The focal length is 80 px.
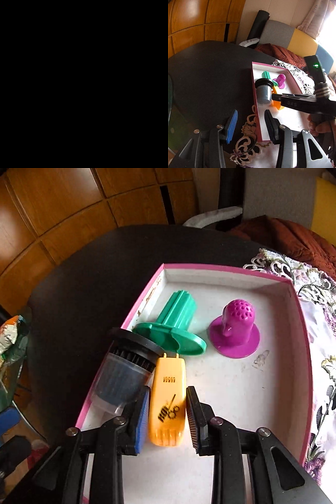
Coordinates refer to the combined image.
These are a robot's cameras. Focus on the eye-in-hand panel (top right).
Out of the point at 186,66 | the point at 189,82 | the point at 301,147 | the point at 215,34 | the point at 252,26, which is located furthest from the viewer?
the point at 252,26

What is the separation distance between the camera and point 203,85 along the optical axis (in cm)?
23.0

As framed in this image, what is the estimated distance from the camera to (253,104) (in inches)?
8.69

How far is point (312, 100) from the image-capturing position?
9.7 cm

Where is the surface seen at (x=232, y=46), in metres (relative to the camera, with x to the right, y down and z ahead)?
(-0.140, -0.279, 0.521)

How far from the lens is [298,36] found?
2.456 ft

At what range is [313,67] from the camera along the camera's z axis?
4.08 inches

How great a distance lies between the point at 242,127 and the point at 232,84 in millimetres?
142

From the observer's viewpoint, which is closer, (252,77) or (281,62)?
(252,77)

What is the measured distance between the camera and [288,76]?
0.350 m

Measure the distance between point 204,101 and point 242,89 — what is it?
0.126m

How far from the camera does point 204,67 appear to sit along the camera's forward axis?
0.292 meters

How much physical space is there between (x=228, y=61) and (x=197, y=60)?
170mm

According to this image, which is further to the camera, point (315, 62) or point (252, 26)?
point (252, 26)

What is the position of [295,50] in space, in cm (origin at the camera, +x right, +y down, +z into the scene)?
(54.8, -43.1, 83.4)

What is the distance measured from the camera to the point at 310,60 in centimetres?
10.8

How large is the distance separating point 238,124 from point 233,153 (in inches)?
2.88
